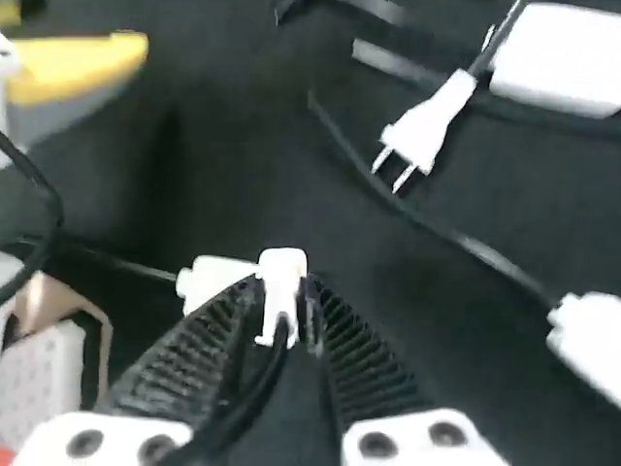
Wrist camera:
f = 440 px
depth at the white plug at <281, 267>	13.4 cm
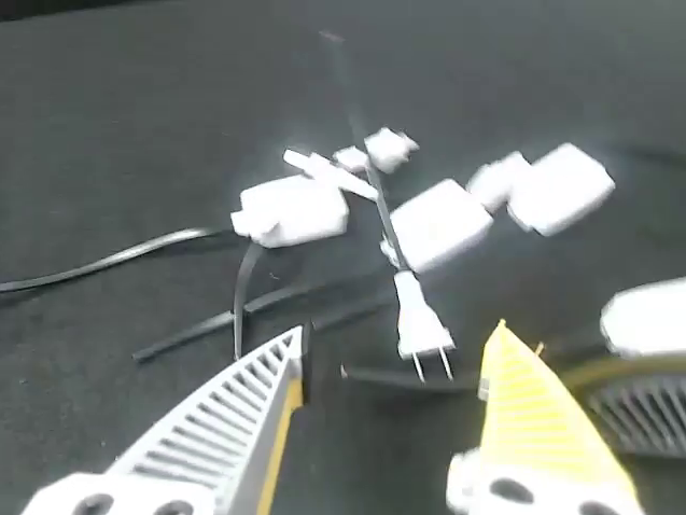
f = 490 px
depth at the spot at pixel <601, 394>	13.8 cm
